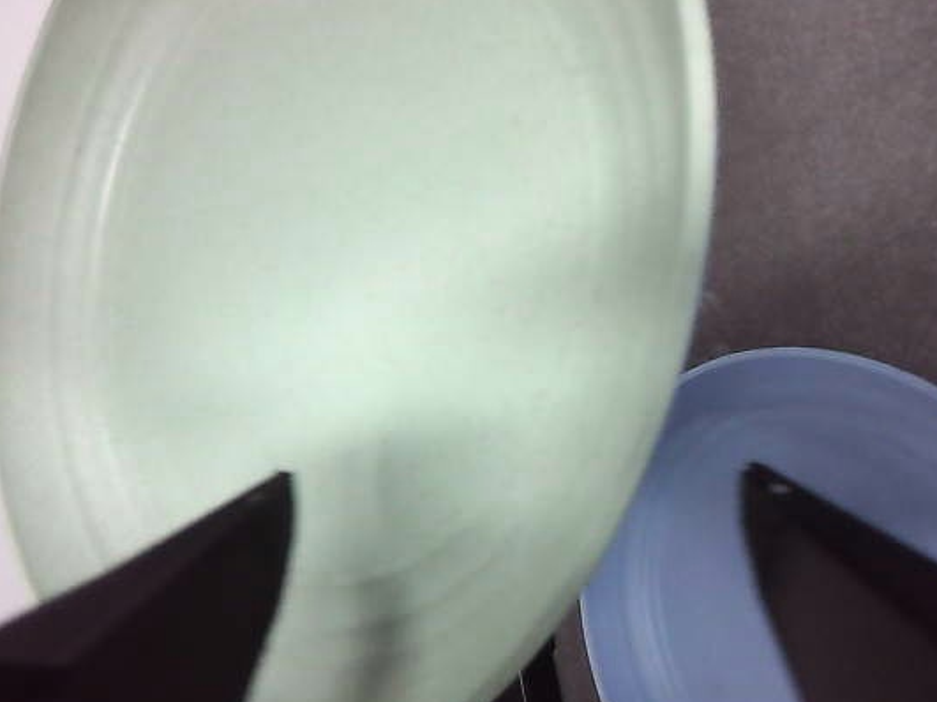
- From the tips of the fingers, how far forward along the approach axis is the plate at pixel column 353, row 207?
- 0.048 m from the fingertips.
- Lateral offset direction of the plate at pixel column 353, row 207 relative to the TCP: left or right?
- Easy: left.
- Find how much the plate at pixel column 353, row 207 is above or below the end effector axis, per the wrist camera.
- You need 0.038 m up.
